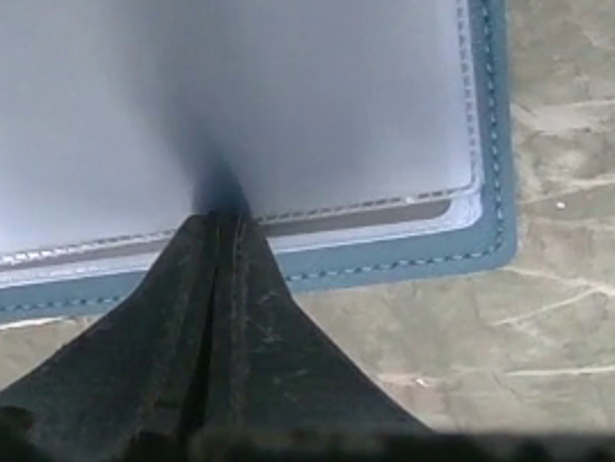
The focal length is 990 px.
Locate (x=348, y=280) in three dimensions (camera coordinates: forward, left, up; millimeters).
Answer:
(160, -6, -7)

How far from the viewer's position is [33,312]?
166 millimetres

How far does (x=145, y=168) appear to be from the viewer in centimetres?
14.3

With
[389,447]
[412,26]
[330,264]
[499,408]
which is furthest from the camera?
[499,408]

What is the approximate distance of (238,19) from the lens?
12.9 centimetres

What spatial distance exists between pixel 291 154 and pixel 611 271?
63mm

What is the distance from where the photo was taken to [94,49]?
0.432 ft

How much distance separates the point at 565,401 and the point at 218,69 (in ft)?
0.319

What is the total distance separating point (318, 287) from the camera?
0.529 feet

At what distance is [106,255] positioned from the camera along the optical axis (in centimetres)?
15.4

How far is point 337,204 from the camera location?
0.487ft

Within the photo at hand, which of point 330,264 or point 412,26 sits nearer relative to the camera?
point 412,26

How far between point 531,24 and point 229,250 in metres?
0.056

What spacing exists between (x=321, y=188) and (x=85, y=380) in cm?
6.7

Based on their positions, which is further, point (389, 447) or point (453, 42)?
point (453, 42)

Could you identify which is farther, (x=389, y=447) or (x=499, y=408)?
(x=499, y=408)

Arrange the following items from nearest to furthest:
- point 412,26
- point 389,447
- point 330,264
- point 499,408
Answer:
point 389,447 < point 412,26 < point 330,264 < point 499,408

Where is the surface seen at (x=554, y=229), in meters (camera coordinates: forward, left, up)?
(0.165, -0.040, 0.001)

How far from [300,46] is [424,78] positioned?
1.8 cm

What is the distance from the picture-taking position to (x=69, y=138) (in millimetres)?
140

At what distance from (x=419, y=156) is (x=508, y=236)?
23 mm

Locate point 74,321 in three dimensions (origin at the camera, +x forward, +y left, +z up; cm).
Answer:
(17.8, 4.2, -1.6)

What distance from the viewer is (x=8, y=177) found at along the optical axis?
0.143 meters
